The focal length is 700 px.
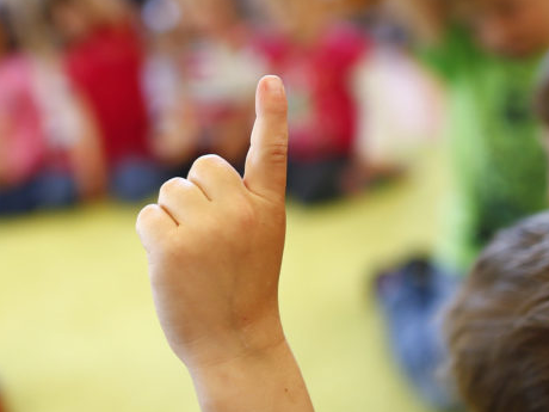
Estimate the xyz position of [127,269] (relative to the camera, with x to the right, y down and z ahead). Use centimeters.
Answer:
(-33, 14, 154)

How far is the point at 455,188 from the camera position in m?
1.36

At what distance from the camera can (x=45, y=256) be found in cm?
176

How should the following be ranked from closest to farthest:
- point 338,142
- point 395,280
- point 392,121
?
point 395,280 < point 338,142 < point 392,121

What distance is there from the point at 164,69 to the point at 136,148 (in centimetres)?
27

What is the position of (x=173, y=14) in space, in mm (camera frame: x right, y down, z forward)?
(-299, -565, 2025)

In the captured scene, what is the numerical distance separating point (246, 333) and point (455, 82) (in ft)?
3.20

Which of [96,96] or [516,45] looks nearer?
[516,45]

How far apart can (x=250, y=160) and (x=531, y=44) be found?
93 centimetres

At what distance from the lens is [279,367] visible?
326mm

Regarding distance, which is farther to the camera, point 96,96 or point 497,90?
point 96,96

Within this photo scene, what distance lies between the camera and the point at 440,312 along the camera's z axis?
1.72ft

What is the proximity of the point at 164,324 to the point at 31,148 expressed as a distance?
80.0 inches

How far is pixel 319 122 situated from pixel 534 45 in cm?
79

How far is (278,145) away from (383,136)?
1.83 m

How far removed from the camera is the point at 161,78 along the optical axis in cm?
216

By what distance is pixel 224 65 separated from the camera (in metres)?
1.73

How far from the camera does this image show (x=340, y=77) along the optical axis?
183 centimetres

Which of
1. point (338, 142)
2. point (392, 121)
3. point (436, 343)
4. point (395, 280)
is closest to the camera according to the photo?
point (436, 343)

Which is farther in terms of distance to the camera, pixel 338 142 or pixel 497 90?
pixel 338 142

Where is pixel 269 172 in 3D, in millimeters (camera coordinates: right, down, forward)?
(-3, -15, 304)

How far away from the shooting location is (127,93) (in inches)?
86.0

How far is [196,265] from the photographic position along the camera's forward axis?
0.30 metres
